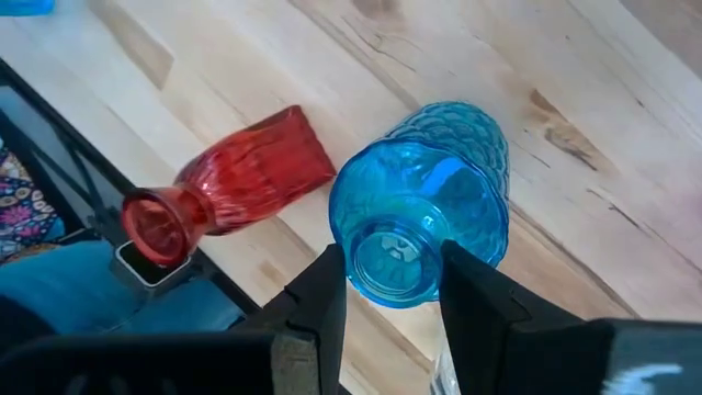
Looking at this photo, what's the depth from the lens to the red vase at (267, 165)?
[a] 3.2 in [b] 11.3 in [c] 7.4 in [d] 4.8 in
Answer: [c] 7.4 in
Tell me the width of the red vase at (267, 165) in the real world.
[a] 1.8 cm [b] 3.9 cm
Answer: [b] 3.9 cm
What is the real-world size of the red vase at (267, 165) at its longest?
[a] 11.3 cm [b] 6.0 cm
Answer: [a] 11.3 cm
